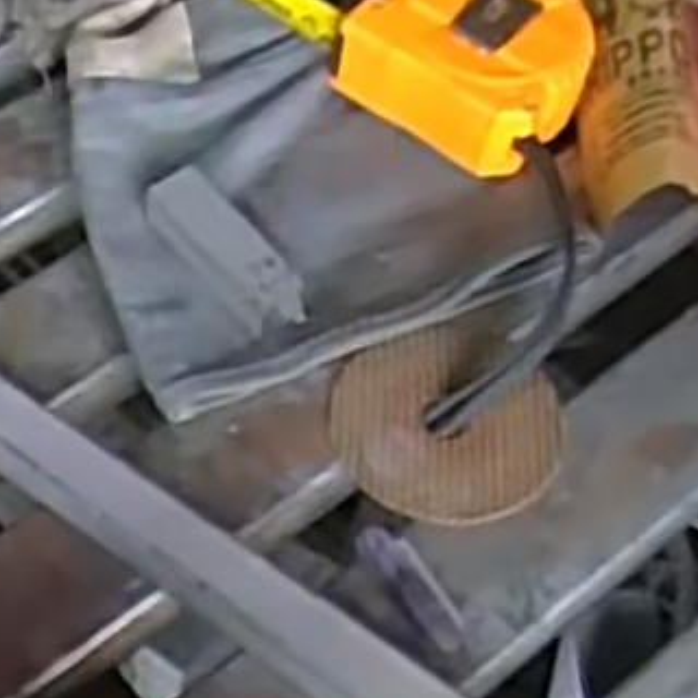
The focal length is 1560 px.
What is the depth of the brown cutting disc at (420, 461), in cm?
49.8
